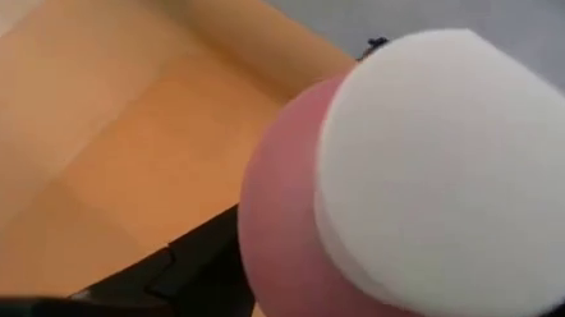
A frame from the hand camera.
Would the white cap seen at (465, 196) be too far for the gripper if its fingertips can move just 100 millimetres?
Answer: no
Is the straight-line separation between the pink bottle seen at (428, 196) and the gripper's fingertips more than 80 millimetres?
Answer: no
